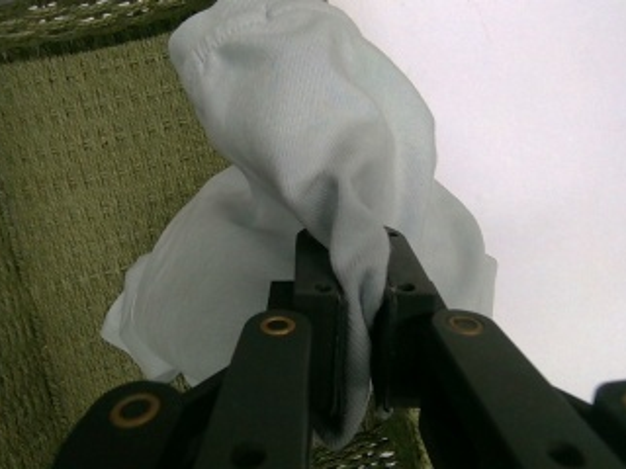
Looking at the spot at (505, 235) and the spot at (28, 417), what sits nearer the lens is the spot at (28, 417).
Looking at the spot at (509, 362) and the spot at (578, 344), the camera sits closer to the spot at (509, 362).
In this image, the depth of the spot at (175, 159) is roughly 32.7 centimetres.
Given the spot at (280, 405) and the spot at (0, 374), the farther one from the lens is the spot at (0, 374).
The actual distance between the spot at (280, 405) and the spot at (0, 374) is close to 29.7 centimetres.
